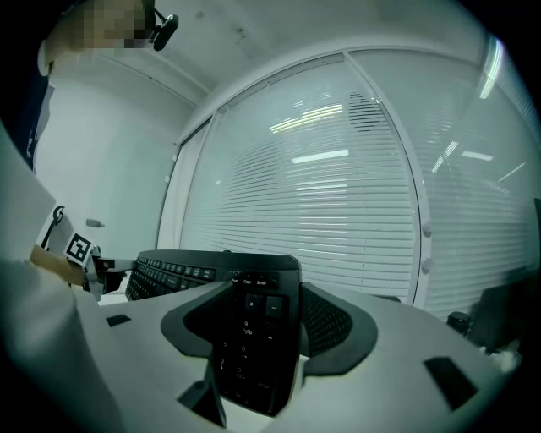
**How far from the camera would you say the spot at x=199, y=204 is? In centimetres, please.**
Approx. 75.9 centimetres.

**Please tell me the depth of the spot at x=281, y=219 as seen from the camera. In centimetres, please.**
Approx. 43.3 centimetres.

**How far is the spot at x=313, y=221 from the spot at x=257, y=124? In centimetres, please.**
Approx. 63.8 centimetres.

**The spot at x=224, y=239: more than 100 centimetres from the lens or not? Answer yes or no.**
No.

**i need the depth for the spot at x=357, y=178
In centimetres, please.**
Approx. 32.6 centimetres.

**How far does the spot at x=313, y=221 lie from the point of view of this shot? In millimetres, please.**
Approx. 374 millimetres.

